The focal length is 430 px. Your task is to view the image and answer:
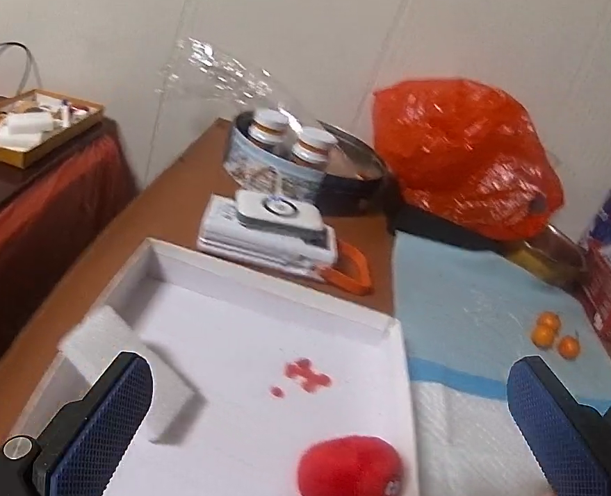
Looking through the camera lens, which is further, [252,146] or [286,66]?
[286,66]

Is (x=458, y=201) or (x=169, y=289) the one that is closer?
(x=169, y=289)

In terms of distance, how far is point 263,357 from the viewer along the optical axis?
36.2 cm

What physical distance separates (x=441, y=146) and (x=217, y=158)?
1.125 feet

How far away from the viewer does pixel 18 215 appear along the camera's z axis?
530 mm

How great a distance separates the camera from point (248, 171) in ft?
1.962

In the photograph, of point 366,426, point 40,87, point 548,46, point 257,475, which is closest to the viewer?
point 257,475

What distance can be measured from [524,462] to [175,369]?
1.089 ft

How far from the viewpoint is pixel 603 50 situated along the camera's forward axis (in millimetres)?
659

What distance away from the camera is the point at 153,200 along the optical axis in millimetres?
501

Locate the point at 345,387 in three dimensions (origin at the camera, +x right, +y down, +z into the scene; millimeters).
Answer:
(34, 122, 360)

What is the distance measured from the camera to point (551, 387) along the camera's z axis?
8.3 cm

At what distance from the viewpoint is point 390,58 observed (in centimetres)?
73.5

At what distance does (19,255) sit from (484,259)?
69.8cm

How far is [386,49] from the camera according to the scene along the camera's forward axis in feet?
2.385

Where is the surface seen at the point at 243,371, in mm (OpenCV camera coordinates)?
(-52, 102, 343)

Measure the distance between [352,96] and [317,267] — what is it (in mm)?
447

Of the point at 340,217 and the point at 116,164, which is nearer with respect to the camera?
the point at 340,217

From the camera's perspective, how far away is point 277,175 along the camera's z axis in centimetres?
57.8

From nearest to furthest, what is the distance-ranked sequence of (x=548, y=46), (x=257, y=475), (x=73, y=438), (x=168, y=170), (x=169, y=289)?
(x=73, y=438) < (x=257, y=475) < (x=169, y=289) < (x=168, y=170) < (x=548, y=46)

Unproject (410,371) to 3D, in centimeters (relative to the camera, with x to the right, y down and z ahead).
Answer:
(10.3, 12.3, 40.4)

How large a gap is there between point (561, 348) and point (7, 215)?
0.808 m

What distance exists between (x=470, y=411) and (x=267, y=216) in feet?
0.948
